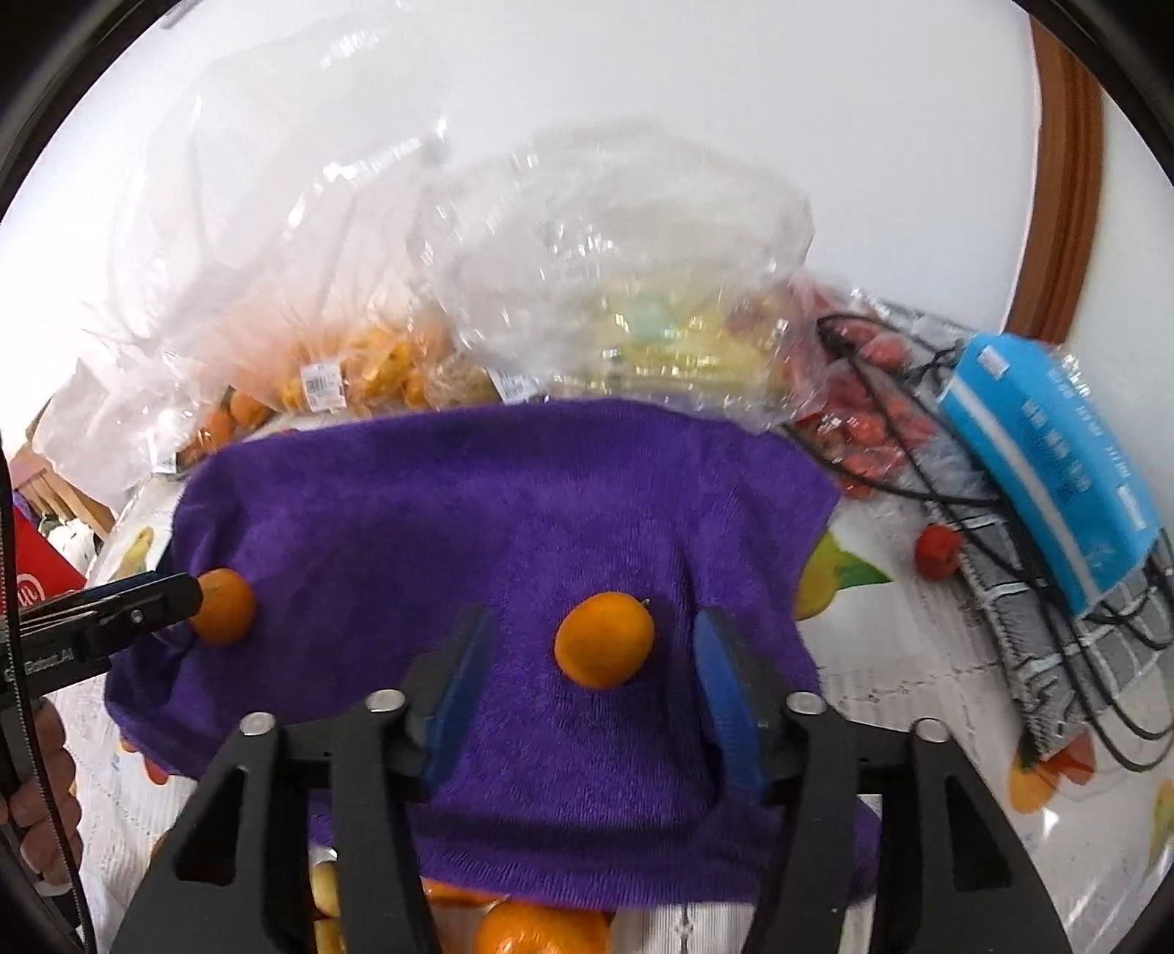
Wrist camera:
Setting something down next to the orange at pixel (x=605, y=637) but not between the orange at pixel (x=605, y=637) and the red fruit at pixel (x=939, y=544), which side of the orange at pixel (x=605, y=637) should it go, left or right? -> Left
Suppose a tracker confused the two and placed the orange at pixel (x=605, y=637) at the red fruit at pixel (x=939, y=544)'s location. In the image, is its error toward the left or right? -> Right
